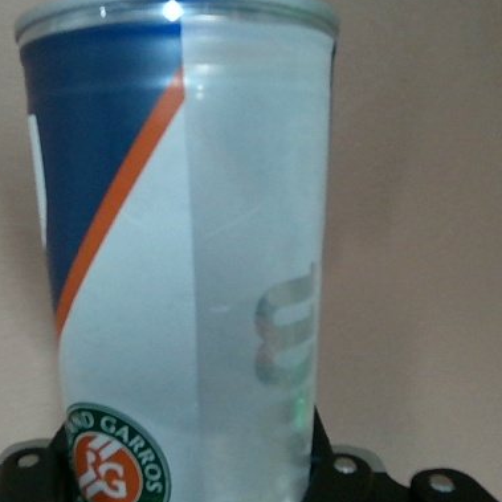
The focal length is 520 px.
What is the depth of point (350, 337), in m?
0.190
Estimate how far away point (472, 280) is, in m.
0.191
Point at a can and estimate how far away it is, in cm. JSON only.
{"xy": [178, 96], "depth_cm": 9.0}
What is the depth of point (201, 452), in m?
0.106
